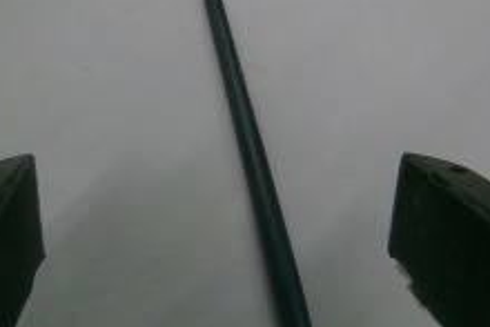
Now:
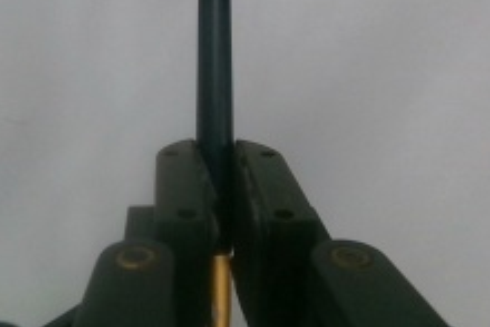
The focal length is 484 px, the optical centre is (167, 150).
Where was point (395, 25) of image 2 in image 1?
out of view
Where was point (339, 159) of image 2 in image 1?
out of view
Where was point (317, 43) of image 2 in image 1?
out of view
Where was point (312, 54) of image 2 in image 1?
out of view
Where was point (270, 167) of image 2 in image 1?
on the gripper
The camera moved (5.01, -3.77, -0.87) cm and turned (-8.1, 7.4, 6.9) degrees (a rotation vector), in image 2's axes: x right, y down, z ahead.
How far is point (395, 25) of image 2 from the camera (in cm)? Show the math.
Match in image 1: out of view, so can't triangulate
Depth by eye ≈ 17.6 cm
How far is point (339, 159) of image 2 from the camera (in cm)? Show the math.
Match in image 1: out of view, so can't triangulate
Depth by eye ≈ 16.9 cm
